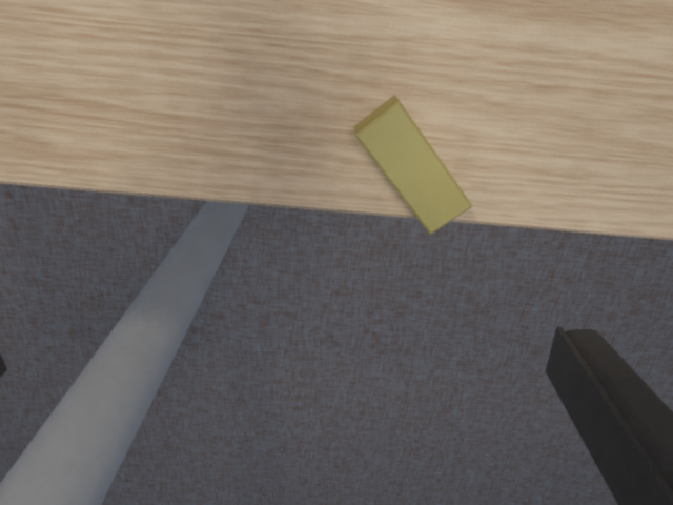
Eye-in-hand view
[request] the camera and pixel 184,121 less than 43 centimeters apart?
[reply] Yes.
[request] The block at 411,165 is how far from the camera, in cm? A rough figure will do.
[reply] Around 18 centimeters.
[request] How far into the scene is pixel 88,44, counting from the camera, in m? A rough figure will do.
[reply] The depth is 0.18 meters.
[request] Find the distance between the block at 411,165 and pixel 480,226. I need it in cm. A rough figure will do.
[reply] Roughly 111 centimeters in a straight line.
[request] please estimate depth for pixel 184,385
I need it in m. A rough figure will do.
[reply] I'd estimate 1.49 meters.
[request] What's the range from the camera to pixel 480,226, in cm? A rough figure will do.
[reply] Around 124 centimeters.
